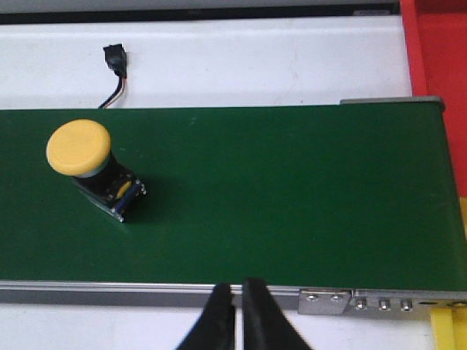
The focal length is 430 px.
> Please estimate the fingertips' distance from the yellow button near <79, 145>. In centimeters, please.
17
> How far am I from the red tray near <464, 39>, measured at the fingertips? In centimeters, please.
45
